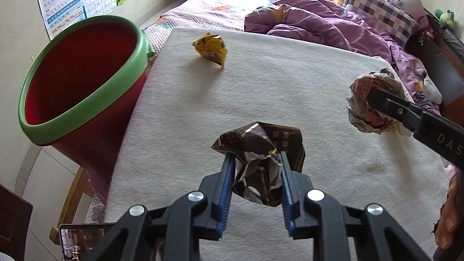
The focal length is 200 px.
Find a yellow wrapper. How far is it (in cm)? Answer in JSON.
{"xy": [210, 46], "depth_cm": 27.2}
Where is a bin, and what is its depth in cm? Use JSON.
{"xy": [110, 58], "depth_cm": 28.2}
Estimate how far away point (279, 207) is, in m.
0.18
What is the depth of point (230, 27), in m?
1.02
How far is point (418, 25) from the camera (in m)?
1.16
